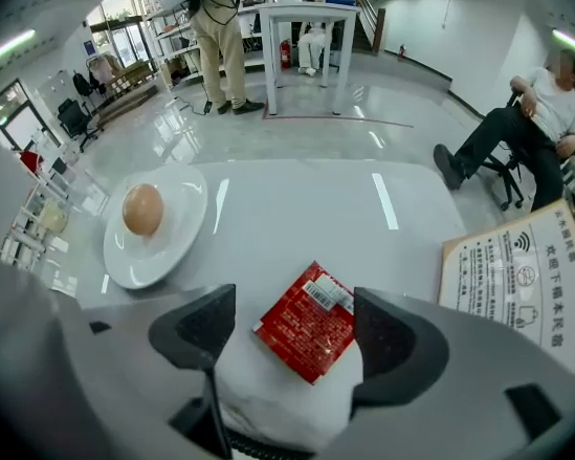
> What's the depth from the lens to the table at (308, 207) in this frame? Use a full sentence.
The photo places the table at (308, 207) at a depth of 5.5 inches.
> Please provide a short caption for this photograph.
A gripper is positioned over a white surface holding a red packet and a plate, with people in the room beyond.
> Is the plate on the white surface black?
No, the plate is white.
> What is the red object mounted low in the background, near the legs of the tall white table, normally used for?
Putting out fires
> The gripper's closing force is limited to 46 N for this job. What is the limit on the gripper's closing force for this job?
46 N
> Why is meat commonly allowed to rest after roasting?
Resting allows the meat to retain more of its juices when it is carved.
